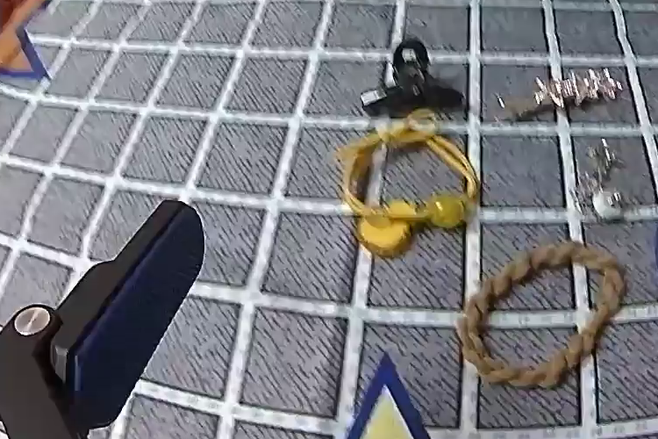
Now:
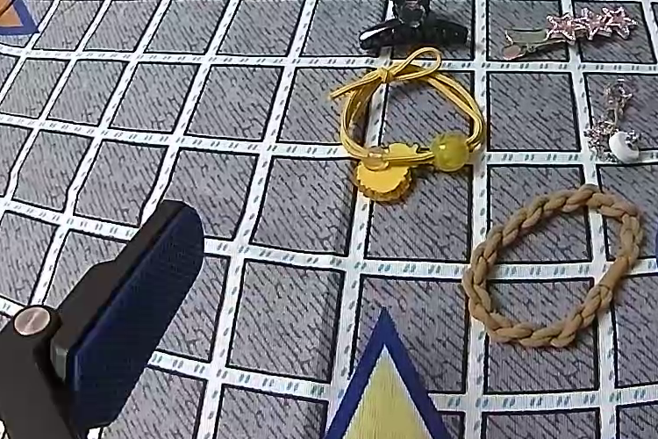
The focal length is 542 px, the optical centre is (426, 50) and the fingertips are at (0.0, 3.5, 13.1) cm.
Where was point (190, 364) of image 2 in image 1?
[204, 401]
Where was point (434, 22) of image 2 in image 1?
[432, 87]
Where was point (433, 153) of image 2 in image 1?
[431, 210]
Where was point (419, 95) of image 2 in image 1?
[418, 156]
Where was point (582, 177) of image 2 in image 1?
[568, 233]
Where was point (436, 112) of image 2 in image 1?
[433, 172]
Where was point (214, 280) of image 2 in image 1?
[226, 324]
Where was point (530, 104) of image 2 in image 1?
[520, 165]
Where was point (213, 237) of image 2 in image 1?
[225, 284]
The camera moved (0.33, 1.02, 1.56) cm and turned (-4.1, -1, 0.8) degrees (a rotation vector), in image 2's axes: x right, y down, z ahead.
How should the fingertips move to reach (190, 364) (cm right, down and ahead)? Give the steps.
Match in image 1: (204, 401)
Lens distortion: too large to triangulate
Depth ~ 13.7 cm
Right of the camera ~ -7.4 cm
Down from the camera ~ 9.8 cm
Offset = (right, down, depth) - fingertips = (-7.4, 9.8, 13.7) - (0.0, 3.5, 13.1) = (-7.4, 6.3, 0.6) cm
Would closing now pinch that exact spot? no
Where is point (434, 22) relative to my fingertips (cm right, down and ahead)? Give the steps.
Match in image 1: (432, 87)
Lens distortion: small
Without the rotation = (432, 87) rotated by (4.1, 1, -0.8) degrees = (442, 48)
Parallax in y = 48 - 22 = 26 px
Pixels from centre = 48 - 50 = -2 px
Depth = (focal length * move down - pixels from centre * move ahead) / parallax = (542 * 1.02 - (-2) * 1.56) / 26 = (552.84 - (-3.12)) / 26 = 555.96 / 26 = 21.4 cm
Right of the camera = (x - centre x) * depth / focal length = (434 - 426) * 21.4 / 542 = 0.3 cm
Down from the camera = (y - centre y) * depth / focal length = (22 - 50) * 21.4 / 542 = -1.1 cm
Offset = (right, down, depth) - fingertips = (0.3, -1.1, 21.4) - (0.0, 3.5, 13.1) = (0.3, -4.6, 8.3) cm
Would closing now pinch that exact spot? no
